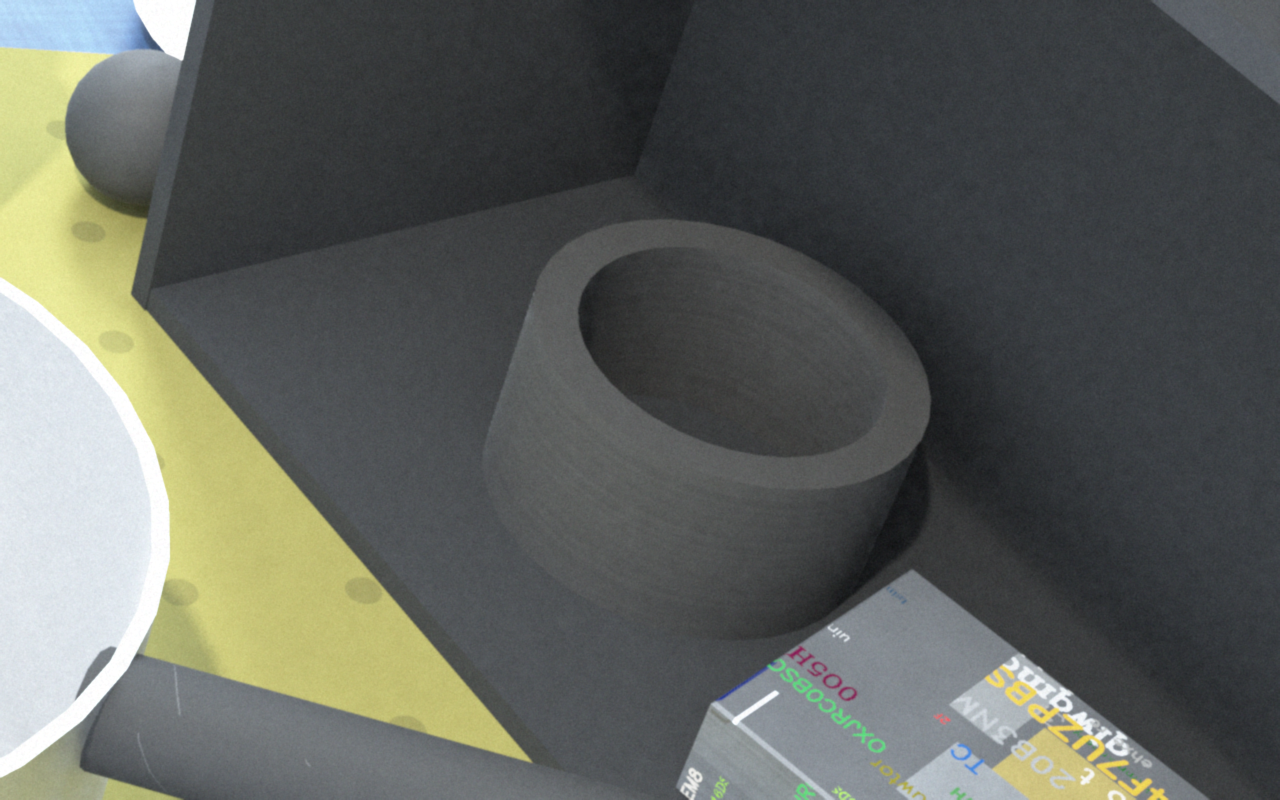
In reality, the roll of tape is 9.5 cm wide.
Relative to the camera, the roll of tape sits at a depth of 65.5 cm.
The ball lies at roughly 73.1 cm from the camera.
